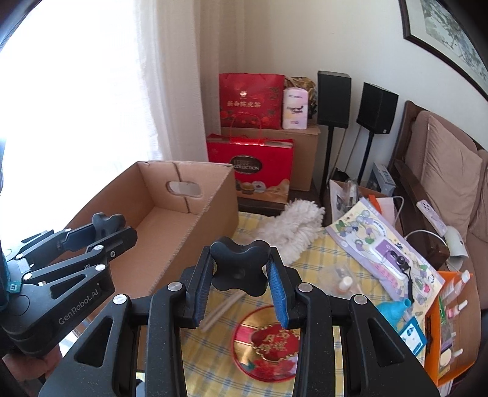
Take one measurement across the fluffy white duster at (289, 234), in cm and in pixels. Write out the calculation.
Actual size ~ 8.2 cm
Endpoints: (273, 217), (305, 250)
Apparent size = sqrt((305 - 273)**2 + (250 - 217)**2) = 46 px
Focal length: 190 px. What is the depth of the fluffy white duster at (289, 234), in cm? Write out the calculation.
Depth = focal length * actual size / apparent size = 190 * 8.2 / 46 = 33.9 cm
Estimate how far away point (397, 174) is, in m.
0.72
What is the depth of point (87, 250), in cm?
9.9
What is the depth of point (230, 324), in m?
0.25
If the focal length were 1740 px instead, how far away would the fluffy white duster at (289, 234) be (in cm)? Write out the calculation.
Depth = focal length * actual size / apparent size = 1740 * 8.2 / 46 = 310.2 cm
